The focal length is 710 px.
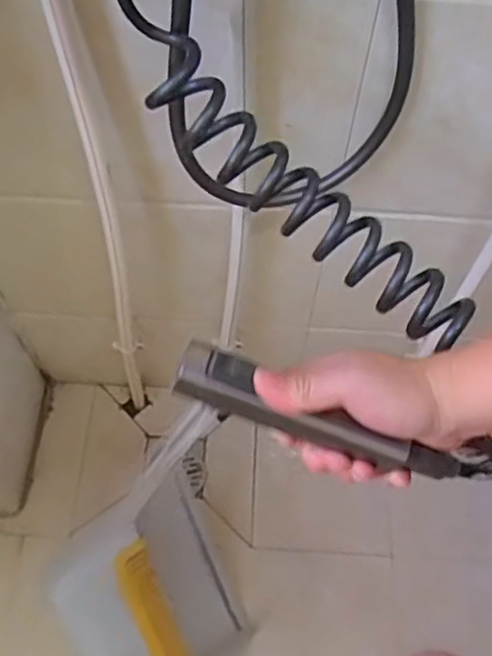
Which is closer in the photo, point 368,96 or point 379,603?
point 368,96

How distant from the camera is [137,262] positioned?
3.059ft

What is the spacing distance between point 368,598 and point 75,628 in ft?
1.622

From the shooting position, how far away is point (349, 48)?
1.954 ft

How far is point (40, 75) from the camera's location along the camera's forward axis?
645mm

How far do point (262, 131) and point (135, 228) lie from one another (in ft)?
0.763

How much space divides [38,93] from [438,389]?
48.3cm

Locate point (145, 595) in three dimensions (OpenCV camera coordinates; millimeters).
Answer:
(-132, 346, 968)

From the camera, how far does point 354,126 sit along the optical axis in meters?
0.672

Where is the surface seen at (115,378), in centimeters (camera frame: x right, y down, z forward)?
(-24.2, 9.1, 133.0)

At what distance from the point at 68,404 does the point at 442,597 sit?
71.2 centimetres

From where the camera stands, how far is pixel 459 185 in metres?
0.760

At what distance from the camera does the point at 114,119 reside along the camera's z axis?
0.690 metres

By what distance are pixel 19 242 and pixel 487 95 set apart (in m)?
0.587

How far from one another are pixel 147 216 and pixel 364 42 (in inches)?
13.96

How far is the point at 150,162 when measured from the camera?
29.76 inches

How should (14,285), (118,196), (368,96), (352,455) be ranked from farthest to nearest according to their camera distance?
1. (14,285)
2. (118,196)
3. (368,96)
4. (352,455)

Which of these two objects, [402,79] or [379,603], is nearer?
[402,79]

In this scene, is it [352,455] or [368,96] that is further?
[368,96]

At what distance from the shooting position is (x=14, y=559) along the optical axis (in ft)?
3.912

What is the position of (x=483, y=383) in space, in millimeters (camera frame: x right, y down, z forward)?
(123, 28, 378)

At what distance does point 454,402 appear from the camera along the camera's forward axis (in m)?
0.386

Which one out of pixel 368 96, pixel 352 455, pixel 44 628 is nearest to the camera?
pixel 352 455
